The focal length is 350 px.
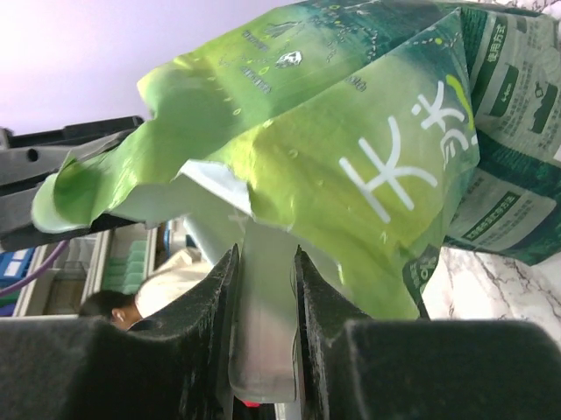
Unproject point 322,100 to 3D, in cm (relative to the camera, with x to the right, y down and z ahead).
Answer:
(1.4, -3.8, 11.8)

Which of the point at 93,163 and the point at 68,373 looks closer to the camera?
the point at 68,373

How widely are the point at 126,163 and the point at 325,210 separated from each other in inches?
3.12

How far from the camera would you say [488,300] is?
0.791 feet

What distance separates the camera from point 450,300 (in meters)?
0.278

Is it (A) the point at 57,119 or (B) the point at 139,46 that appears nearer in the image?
(B) the point at 139,46

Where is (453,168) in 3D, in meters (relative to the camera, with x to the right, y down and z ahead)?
(0.065, -0.017, 0.130)

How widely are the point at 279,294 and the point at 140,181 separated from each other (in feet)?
0.207

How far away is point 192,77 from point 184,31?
505 mm

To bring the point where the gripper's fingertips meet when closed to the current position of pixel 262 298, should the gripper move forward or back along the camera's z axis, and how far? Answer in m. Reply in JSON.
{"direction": "back", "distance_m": 0.033}

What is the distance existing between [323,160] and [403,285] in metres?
0.052

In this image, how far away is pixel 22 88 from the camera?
0.617 m

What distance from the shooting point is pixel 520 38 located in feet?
0.492

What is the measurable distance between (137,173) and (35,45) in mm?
620

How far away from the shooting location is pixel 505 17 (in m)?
0.151

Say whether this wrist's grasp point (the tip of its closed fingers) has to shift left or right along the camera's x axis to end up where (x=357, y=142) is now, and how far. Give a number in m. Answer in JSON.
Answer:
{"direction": "right", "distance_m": 0.031}

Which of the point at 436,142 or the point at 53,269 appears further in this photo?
the point at 53,269

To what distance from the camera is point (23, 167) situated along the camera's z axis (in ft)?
0.656

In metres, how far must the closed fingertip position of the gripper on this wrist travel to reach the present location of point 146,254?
2.314

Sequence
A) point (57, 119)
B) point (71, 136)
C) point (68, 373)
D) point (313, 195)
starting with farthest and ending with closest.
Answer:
point (57, 119)
point (71, 136)
point (313, 195)
point (68, 373)

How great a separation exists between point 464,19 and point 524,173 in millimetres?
75

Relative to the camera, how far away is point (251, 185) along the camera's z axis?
11.1 centimetres

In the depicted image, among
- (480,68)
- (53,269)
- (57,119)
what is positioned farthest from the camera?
(53,269)

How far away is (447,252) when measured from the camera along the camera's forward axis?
282mm

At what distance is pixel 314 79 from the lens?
0.472 ft

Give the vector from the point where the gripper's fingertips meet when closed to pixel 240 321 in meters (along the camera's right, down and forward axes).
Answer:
(-0.008, 0.016, -0.037)

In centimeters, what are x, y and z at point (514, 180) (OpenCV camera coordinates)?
(10.8, -1.5, 15.9)
